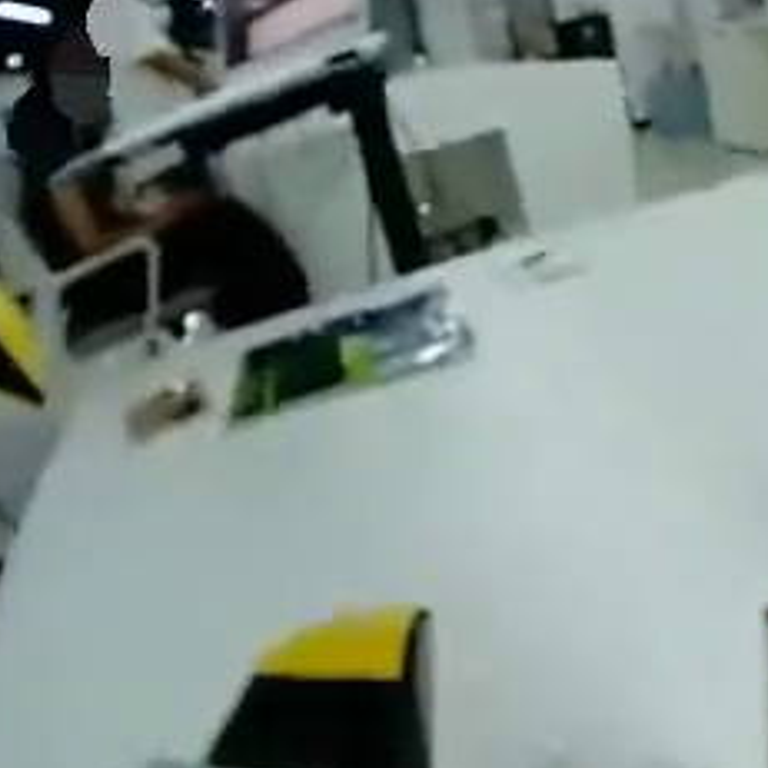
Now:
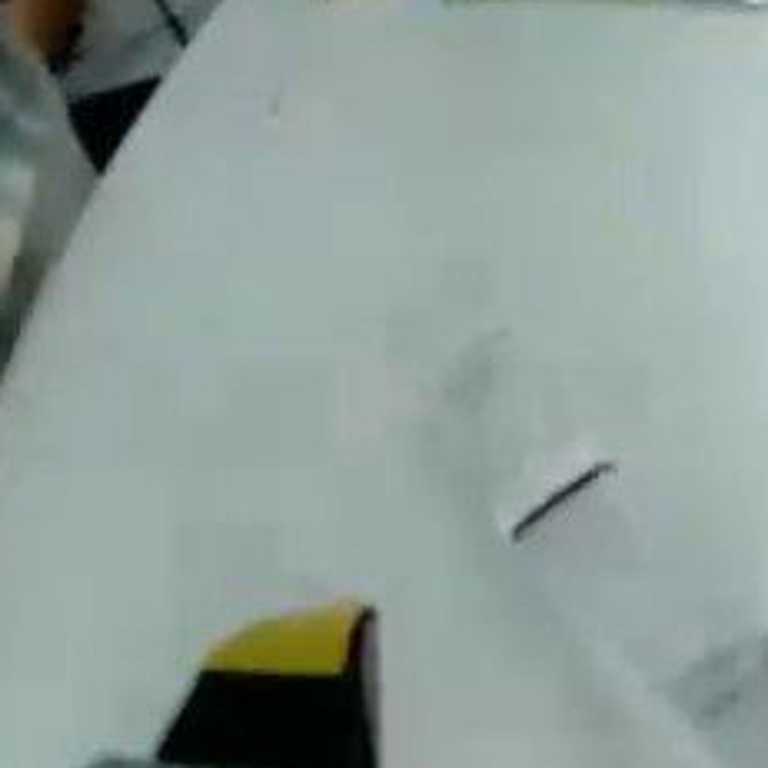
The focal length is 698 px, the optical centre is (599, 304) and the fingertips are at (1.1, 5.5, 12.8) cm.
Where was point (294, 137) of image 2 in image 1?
[132, 568]
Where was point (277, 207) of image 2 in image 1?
[139, 614]
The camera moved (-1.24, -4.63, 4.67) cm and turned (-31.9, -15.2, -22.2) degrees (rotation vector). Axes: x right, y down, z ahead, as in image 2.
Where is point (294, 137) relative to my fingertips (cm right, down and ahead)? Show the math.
Same point in image 1: (132, 568)
Lens distortion: too large to triangulate
Depth by eye ≈ 24.4 cm
Right of the camera ≈ -11.7 cm
Down from the camera ≈ -6.4 cm
From the fingertips = (right, down, depth) - fingertips = (-11.7, -6.4, 24.4) - (1.1, 5.5, 12.8) = (-12.8, -11.9, 11.6) cm
Would the fingertips close on that exact spot? no
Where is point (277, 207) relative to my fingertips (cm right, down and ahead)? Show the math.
Same point in image 1: (139, 614)
Lens distortion: too large to triangulate
Depth by eye ≈ 22.2 cm
Right of the camera ≈ -11.2 cm
Down from the camera ≈ -3.3 cm
From the fingertips = (right, down, depth) - fingertips = (-11.2, -3.3, 22.2) - (1.1, 5.5, 12.8) = (-12.3, -8.8, 9.4) cm
Would the fingertips close on that exact spot? no
